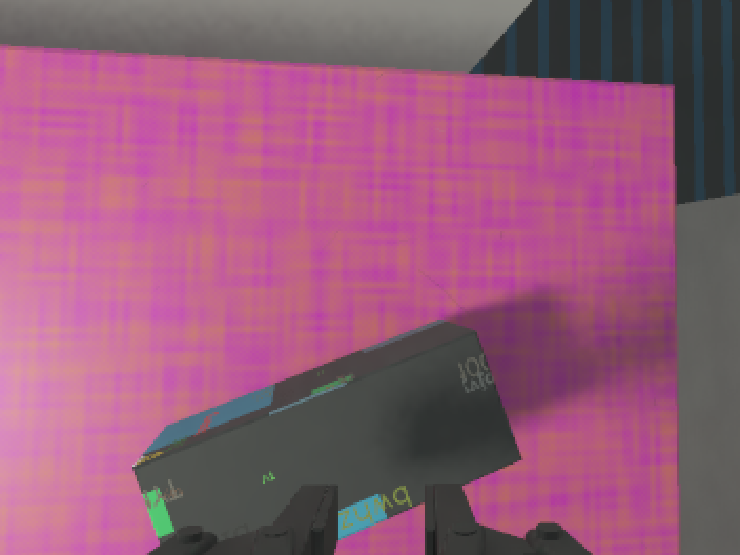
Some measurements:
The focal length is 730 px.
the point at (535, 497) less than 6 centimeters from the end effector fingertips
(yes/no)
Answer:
no
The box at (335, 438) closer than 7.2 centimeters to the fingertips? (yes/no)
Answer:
yes
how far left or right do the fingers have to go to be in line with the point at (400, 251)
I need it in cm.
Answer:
Estimate: 0.1 centimeters right.
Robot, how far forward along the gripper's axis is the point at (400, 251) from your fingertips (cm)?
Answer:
9.4 centimeters or so.
